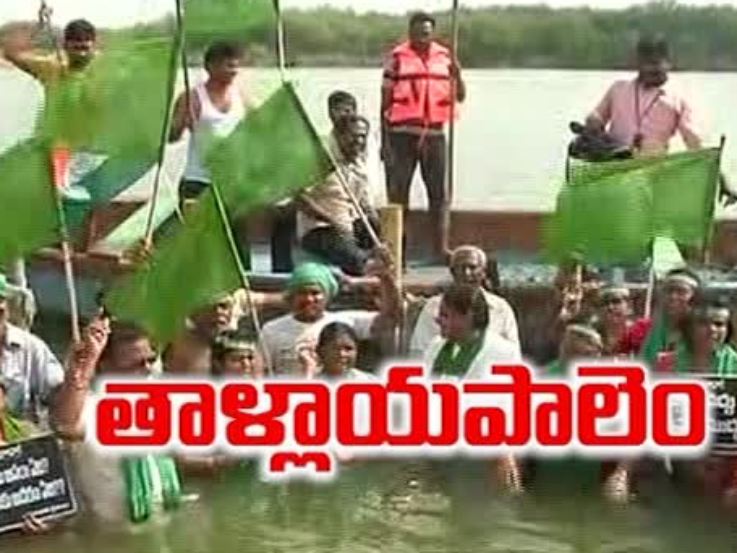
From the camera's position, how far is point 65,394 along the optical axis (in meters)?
6.47

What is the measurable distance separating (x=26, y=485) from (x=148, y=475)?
589 millimetres

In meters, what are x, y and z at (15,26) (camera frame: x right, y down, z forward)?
(-1.96, -1.39, 8.86)

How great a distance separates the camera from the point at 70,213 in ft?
29.5

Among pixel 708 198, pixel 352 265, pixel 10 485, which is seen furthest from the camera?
pixel 352 265

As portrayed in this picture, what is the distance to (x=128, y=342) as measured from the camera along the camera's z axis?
691 cm

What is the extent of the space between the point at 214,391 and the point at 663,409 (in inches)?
78.7

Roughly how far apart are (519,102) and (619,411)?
28008 millimetres

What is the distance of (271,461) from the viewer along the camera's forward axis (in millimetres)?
7461

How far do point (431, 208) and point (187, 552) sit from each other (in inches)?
179

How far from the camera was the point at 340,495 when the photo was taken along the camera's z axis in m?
7.61

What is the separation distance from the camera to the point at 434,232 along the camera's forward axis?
35.6 feet

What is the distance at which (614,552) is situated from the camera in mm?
6752

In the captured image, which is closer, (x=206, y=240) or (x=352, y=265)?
(x=206, y=240)

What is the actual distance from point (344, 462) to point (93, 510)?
158 centimetres

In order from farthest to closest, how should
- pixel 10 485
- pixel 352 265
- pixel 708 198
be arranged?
pixel 352 265, pixel 708 198, pixel 10 485

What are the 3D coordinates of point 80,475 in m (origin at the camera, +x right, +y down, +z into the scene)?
(-1.20, 0.83, 6.65)

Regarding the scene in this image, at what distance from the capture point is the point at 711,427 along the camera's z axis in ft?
22.8

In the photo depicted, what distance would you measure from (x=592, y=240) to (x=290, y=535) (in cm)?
220

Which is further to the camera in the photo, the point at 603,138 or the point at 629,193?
the point at 603,138

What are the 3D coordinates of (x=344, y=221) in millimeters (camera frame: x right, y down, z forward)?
(-145, -328, 9470)

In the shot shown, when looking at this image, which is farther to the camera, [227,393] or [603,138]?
[603,138]

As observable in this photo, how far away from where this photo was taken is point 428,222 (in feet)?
36.1
